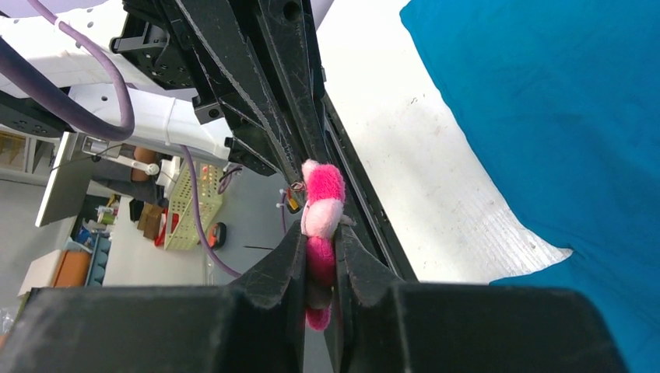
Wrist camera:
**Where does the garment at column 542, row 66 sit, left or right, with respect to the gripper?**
Looks like right.

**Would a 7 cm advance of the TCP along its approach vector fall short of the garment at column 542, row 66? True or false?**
true

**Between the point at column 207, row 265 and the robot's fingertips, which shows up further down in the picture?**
The point at column 207, row 265 is further down in the picture.

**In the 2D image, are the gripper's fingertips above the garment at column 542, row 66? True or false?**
False.

